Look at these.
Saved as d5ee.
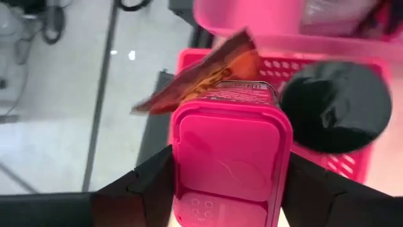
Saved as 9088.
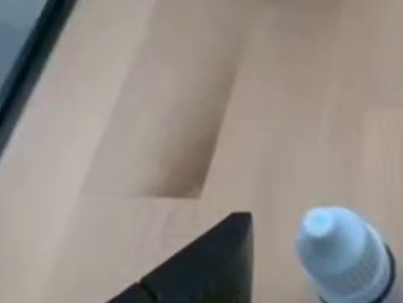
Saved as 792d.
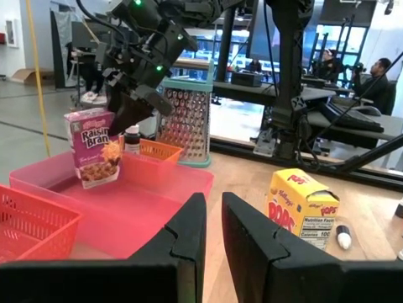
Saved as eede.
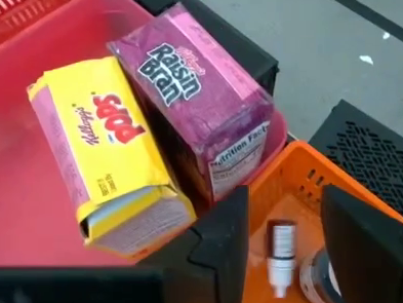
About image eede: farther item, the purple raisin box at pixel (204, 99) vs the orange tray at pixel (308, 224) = the orange tray
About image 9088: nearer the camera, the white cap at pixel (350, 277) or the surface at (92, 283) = the white cap at pixel (350, 277)
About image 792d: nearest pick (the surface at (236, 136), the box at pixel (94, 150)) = the box at pixel (94, 150)
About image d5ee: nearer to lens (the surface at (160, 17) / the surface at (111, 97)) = the surface at (160, 17)
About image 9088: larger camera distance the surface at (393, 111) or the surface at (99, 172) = the surface at (99, 172)
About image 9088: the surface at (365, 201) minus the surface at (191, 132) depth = -4.1 cm
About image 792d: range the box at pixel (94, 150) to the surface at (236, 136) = 63.5 cm
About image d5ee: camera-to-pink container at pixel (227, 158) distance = 8.0 cm
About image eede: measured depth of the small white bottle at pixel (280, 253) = 20.3 cm
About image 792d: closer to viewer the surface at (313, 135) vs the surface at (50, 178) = the surface at (50, 178)
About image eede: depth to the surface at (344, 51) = 132.3 cm
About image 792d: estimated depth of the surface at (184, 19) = 43.4 cm
